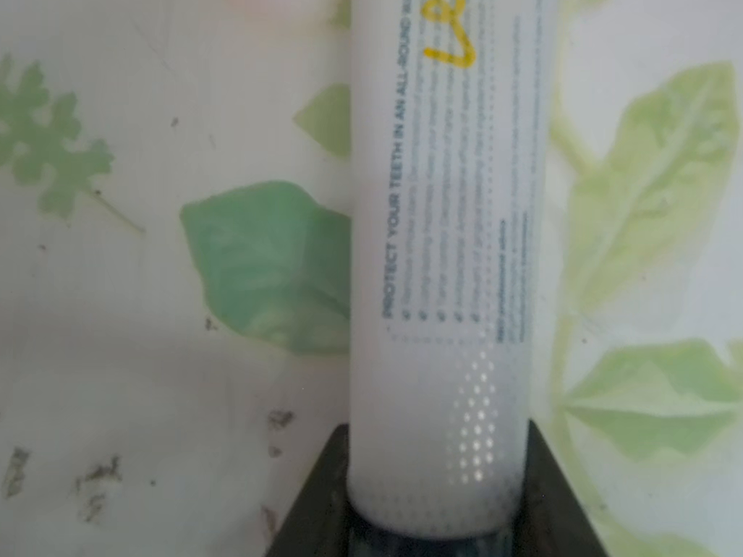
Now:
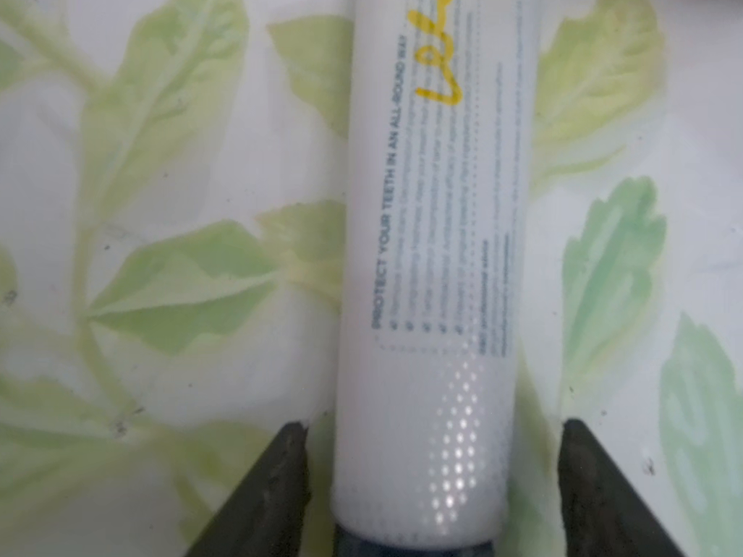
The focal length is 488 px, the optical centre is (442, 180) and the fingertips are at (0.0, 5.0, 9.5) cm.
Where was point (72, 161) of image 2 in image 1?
[557, 244]
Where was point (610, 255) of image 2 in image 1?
out of view
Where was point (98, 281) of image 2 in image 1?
[574, 373]
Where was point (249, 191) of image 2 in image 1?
[721, 313]
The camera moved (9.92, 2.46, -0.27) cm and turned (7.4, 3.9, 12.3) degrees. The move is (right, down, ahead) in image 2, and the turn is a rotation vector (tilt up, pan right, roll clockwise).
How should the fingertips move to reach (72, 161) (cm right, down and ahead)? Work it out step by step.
Same point in image 1: (557, 244)
Lens distortion: small
Corrected for the turn = (557, 244) rotated by (-7.4, -3.9, -12.3) degrees = (543, 285)
Parallax in x = 543 − 72 = 471 px
Pixels from centre = 543 − 442 = 101 px
Depth = (focal length × move right − pixels from centre × move ahead) / parallax = (488 × 9.92 − 101 × (-0.27)) / 471 = (4840.96 − (-27.27)) / 471 = 4868.23 / 471 = 10.3 cm
Right of the camera = (x − centre x) × depth / focal length = (72 − 442) × 10.3 / 488 = -7.8 cm
Down from the camera = (y − centre y) × depth / focal length = (161 − 180) × 10.3 / 488 = -0.4 cm
Offset = (right, down, depth) − fingertips = (-7.8, -0.4, 10.3) − (0.0, 5.0, 9.5) = (-7.8, -5.4, 0.8) cm
Would closing now pinch that exact spot? no
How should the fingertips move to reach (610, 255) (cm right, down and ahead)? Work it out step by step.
Same point in image 1: out of view, so can't triangulate
Estimated depth ≈ 11.0 cm
Right of the camera = (x − centre x) × depth / focal length = (610 − 442) × 11.0 / 488 = 3.8 cm
Down from the camera = (y − centre y) × depth / focal length = (255 − 180) × 11.0 / 488 = 1.7 cm
Offset = (right, down, depth) − fingertips = (3.8, 1.7, 11.0) − (0.0, 5.0, 9.5) = (3.8, -3.3, 1.5) cm
Would closing now pinch that exact spot? no
